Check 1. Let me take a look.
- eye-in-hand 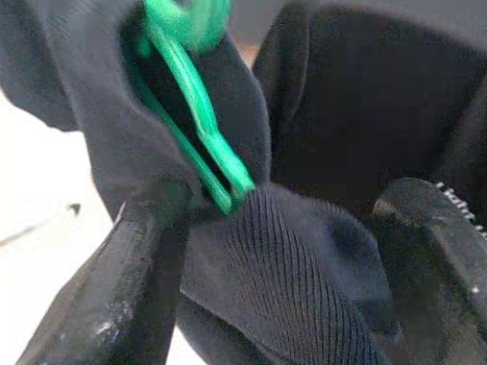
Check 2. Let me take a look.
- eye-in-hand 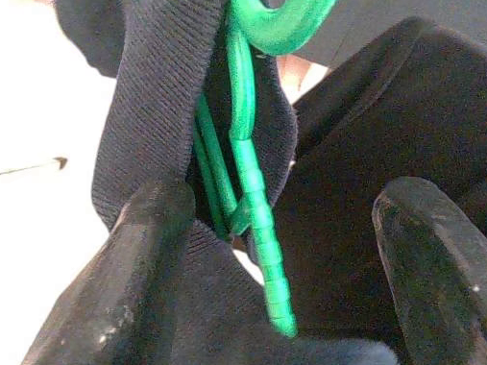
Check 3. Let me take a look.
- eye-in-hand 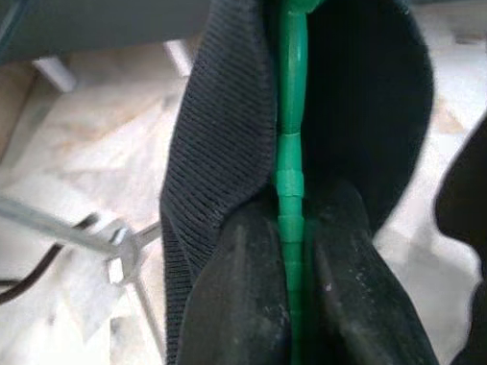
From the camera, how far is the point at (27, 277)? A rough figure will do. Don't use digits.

Thirty inches.

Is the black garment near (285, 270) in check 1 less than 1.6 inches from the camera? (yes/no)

No.

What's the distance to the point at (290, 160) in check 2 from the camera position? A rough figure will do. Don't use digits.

Five inches.

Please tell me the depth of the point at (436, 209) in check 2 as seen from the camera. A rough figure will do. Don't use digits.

Three inches.

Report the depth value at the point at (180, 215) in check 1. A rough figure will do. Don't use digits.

Three inches.

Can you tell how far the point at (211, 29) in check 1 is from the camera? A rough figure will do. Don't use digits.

Three inches.

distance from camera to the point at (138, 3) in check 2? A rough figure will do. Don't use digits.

Four inches.

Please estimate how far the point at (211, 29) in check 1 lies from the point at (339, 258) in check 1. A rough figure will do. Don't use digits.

Two inches.

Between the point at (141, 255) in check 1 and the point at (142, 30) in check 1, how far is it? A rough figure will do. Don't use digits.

Two inches.

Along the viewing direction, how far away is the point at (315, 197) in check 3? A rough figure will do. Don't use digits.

Three inches.

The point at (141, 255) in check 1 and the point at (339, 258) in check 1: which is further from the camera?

The point at (339, 258) in check 1.

